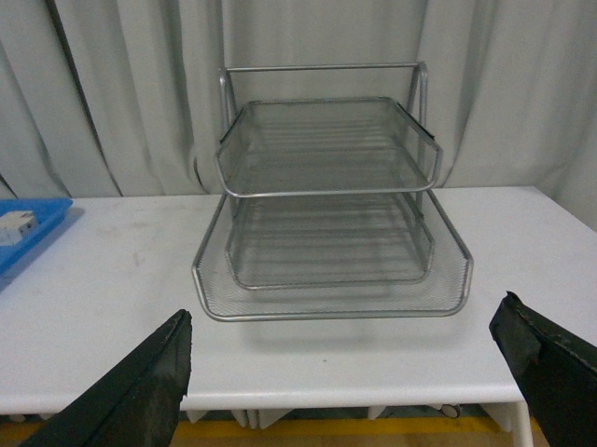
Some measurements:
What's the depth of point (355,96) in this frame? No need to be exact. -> It's 68 cm away.
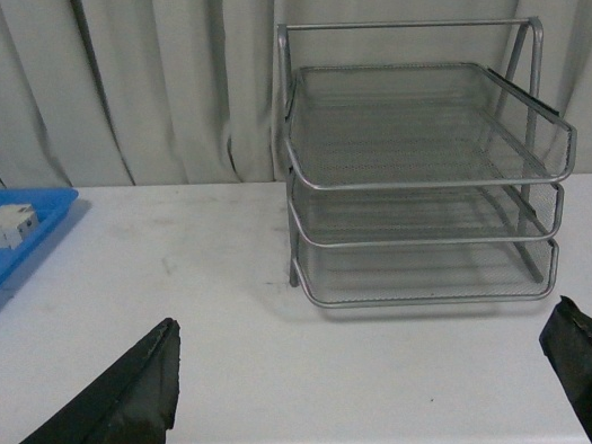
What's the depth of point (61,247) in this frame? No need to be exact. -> It's 62 cm away.
